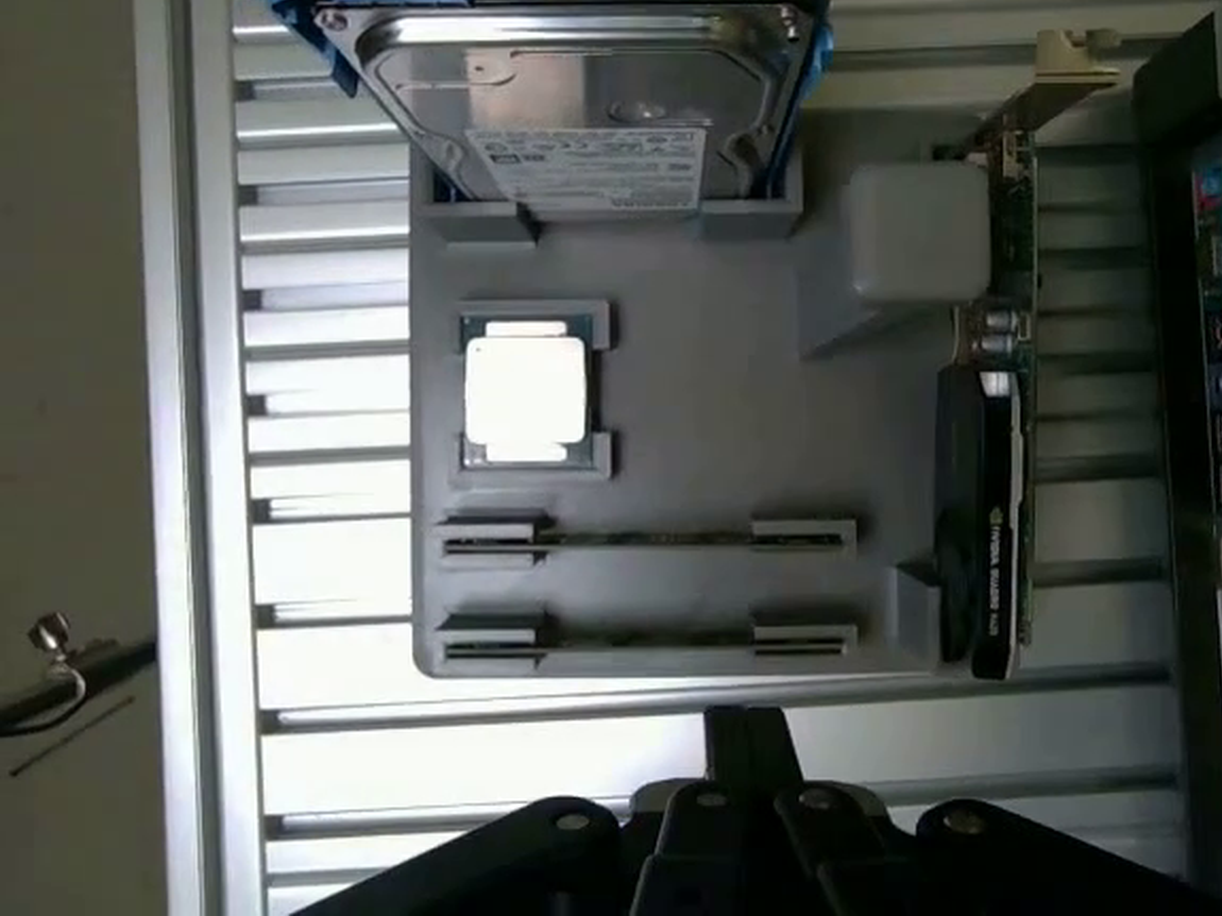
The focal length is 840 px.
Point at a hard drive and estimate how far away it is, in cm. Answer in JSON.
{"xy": [583, 71], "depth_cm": 18.0}
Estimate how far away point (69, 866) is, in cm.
120.0
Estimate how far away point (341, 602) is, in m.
0.32
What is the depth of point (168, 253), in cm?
31.5
